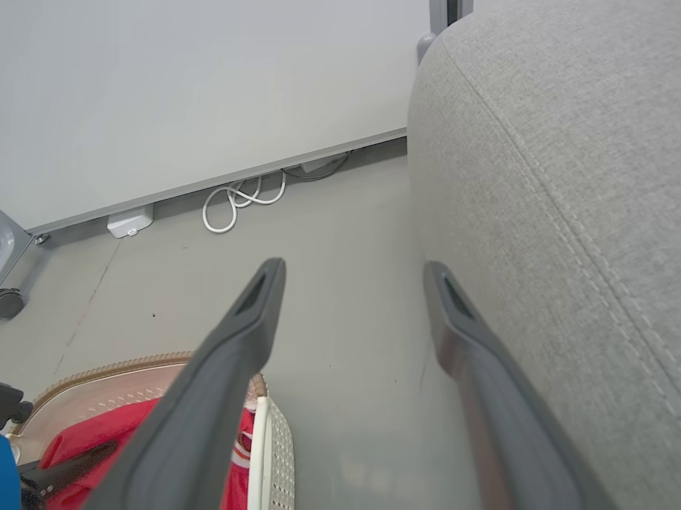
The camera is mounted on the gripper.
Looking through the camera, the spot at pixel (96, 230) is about 34 inches away.
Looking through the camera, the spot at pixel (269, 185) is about 32 inches away.
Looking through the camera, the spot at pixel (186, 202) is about 33 inches away.
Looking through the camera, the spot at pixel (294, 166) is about 32 inches away.
